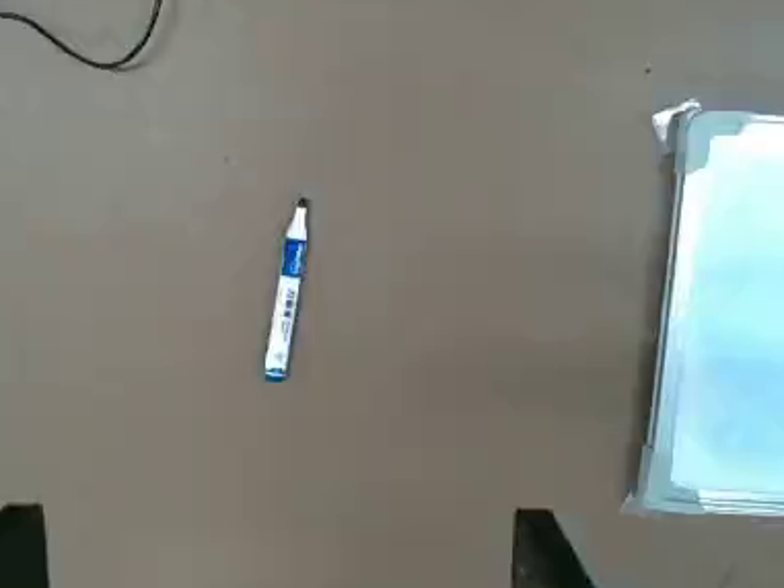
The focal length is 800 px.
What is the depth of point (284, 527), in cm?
61.5
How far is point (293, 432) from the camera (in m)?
0.607
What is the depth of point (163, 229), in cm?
59.5
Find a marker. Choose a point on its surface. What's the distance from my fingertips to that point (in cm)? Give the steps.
Where the fingertips would meet: at (284, 521), depth ≈ 15.6 cm
Marker: at (297, 235), depth ≈ 58.3 cm
Ahead = object depth - fingertip depth = 58.3 - 15.6 = 42.7 cm
Right of the fingertips ≈ -1.3 cm
Down from the fingertips ≈ -7.0 cm
Straight-line distance = sqrt(ahead^2 + right^2 + down^2) = sqrt(42.7^2 + (-1.3)^2 + (-7.0)^2) = 43.3 cm
